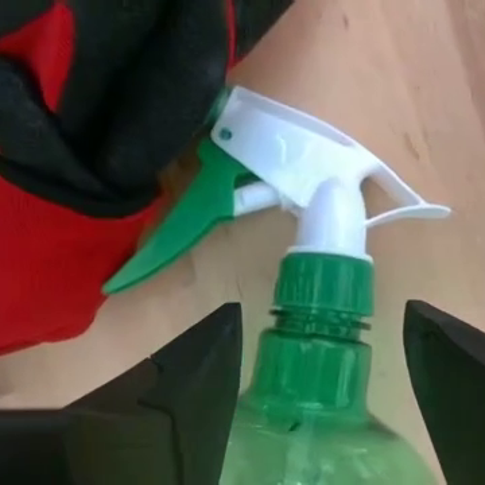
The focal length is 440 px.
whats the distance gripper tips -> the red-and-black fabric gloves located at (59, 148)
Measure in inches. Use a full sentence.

The red-and-black fabric gloves located at (59, 148) sits 3.0 inches from the gripper's fingertips.

